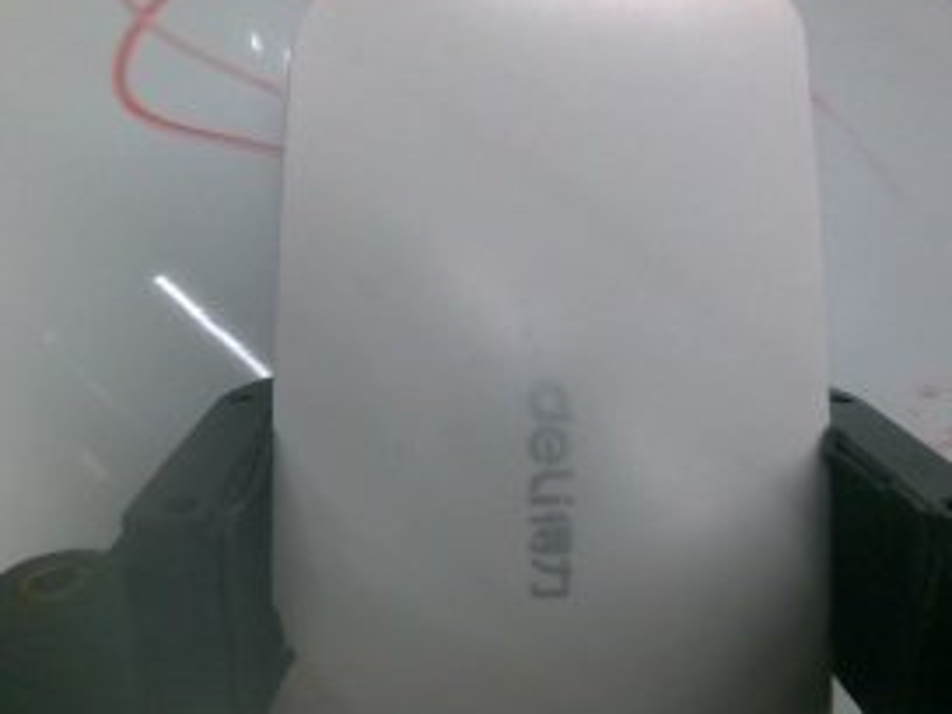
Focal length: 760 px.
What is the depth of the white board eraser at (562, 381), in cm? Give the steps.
Real span ≈ 6.0 cm
Edge pixels: (274, 381), (824, 381)
Span in the image = 824 - 274 = 550 px
Depth = focal length × real span / span in the image = 760 × 6.0 / 550 = 8.3 cm
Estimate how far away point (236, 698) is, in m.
0.073
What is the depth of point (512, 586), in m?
0.081
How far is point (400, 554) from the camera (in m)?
0.081
